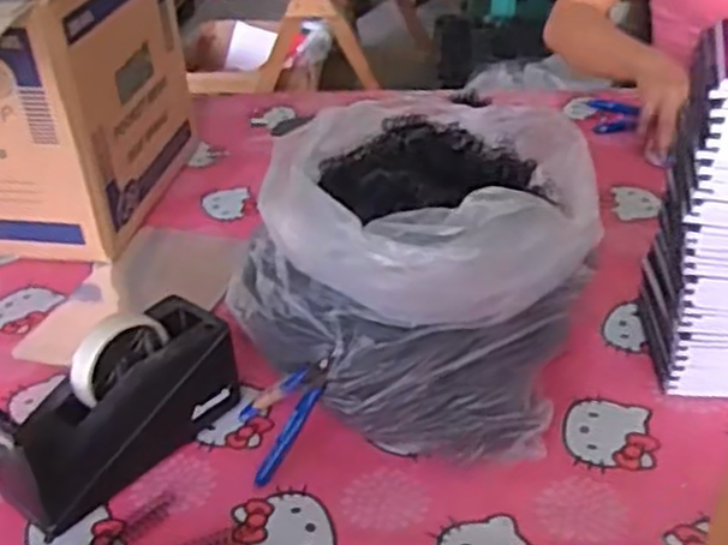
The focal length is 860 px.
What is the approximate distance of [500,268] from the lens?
677 millimetres

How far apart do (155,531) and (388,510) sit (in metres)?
0.18

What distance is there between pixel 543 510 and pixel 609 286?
0.33m

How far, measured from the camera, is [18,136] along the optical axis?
93.4cm

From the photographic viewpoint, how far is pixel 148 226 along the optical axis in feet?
3.48

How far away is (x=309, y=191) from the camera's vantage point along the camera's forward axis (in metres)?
0.67

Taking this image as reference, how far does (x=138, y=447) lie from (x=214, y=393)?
0.273ft

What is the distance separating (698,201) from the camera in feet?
2.14

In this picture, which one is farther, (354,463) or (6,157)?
(6,157)

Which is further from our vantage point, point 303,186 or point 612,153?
point 612,153

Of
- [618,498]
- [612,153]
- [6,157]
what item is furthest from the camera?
[612,153]

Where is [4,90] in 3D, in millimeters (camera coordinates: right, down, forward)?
(-380, -192, 893)

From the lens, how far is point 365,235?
2.097 ft

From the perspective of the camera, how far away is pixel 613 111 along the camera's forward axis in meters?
1.24

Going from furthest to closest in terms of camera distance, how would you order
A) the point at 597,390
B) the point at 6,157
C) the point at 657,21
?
the point at 657,21 > the point at 6,157 > the point at 597,390

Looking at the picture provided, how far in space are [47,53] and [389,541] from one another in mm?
582

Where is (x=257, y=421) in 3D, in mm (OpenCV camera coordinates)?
(-95, 133, 756)

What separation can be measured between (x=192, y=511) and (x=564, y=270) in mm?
369

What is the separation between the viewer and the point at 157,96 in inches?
43.71

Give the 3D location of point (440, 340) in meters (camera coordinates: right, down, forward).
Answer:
(0.062, 0.056, 0.700)

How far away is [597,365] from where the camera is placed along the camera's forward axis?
798 mm

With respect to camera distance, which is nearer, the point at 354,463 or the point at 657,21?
the point at 354,463

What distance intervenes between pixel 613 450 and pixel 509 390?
0.10 meters
